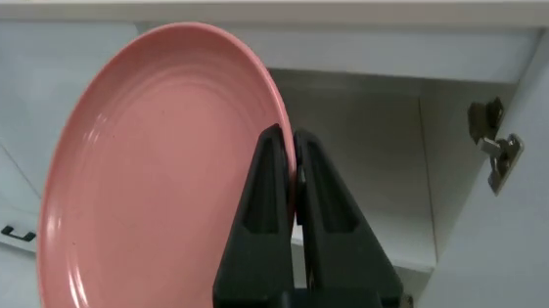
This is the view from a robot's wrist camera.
Operator: From the viewpoint of this shot, is the point at x=324, y=210 under 20 centimetres away? True or false?
Robot: True
Operator: I'd like the distance from the camera to the point at x=540, y=86. In centimetres, please. Round it. Spell it out.
Robot: Twenty-four centimetres
Operator: Can you see whether the point at x=234, y=28 or the point at x=445, y=19 is farther from the camera?
Robot: The point at x=234, y=28
